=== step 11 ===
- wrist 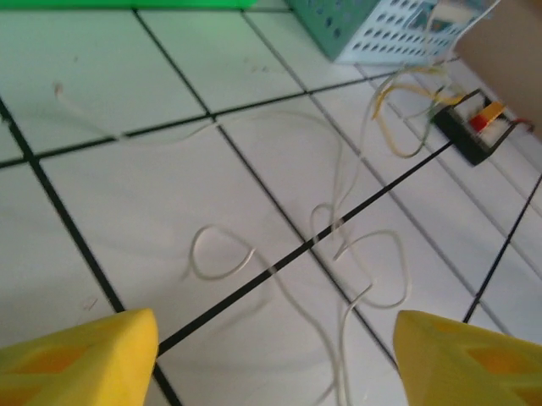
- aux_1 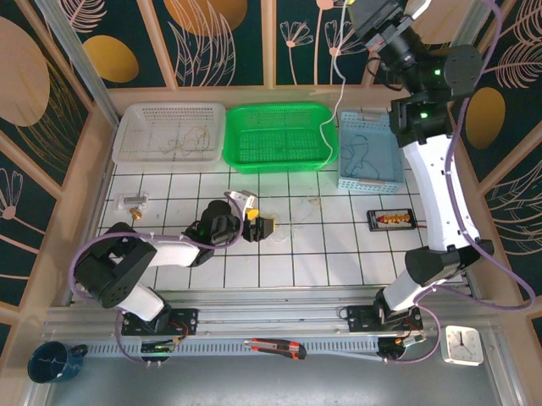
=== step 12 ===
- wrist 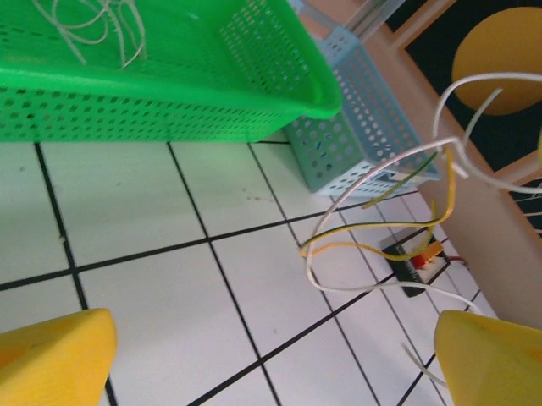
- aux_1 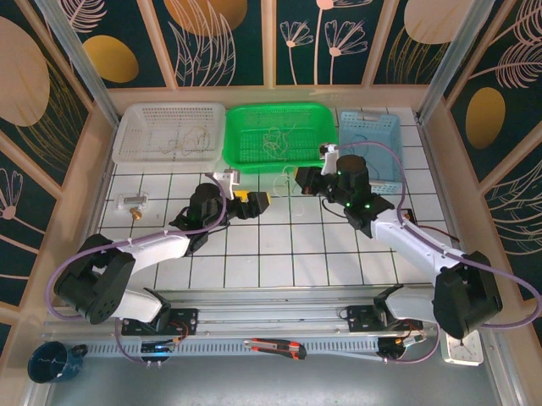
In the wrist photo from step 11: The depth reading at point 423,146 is 32 centimetres.
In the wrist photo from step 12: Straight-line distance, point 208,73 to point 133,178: 18 centimetres.
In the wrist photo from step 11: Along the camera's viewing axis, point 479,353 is 7 centimetres out.
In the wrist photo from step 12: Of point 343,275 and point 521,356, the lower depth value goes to point 521,356.
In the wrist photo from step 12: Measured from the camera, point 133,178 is 25 centimetres away.
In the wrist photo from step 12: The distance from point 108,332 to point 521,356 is 10 centimetres.
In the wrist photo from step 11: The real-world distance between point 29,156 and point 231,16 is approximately 21 centimetres.
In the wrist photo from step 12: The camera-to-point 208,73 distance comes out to 38 centimetres.
